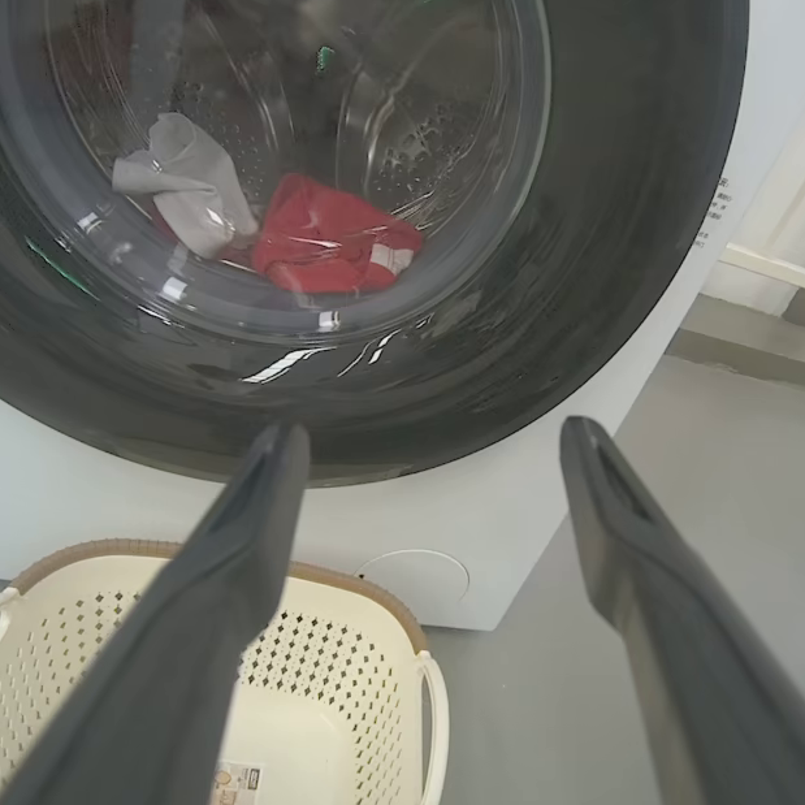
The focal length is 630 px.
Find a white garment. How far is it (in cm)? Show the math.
Position in the image: (180, 171)
Edge pixels: (147, 150), (253, 236)
Apparent span = √((253 − 147)² + (236 − 150)²) = 136 px
Real span ≈ 9.7 cm
Depth = focal length × real span ÷ apparent span = 630 × 9.7 ÷ 136 = 44.9 cm
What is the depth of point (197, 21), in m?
0.41
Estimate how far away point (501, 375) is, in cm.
40.8
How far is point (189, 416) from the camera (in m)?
0.41
